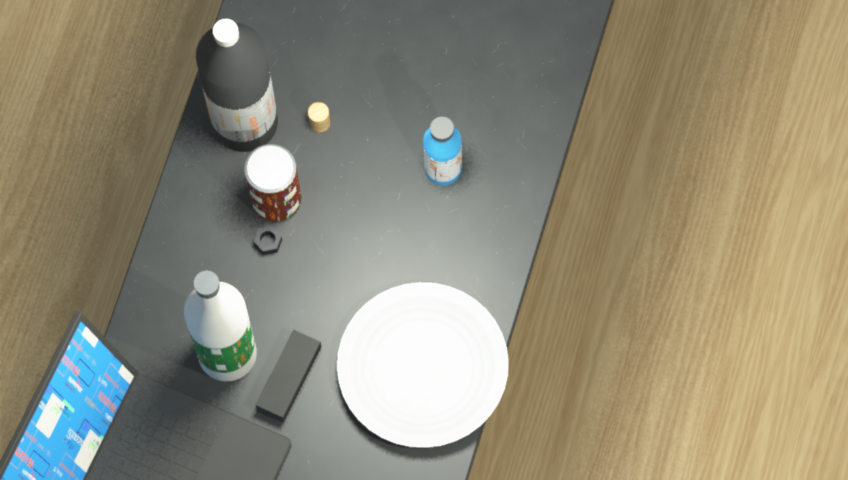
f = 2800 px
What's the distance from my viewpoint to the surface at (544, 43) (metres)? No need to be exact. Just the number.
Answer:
3.8
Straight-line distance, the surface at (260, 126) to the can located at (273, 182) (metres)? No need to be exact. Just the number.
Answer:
0.1
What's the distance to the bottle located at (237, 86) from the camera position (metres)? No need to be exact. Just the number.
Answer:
3.5
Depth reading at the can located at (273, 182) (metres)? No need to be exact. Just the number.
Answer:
3.6
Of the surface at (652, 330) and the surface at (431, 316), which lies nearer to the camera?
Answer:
surface at (431, 316)
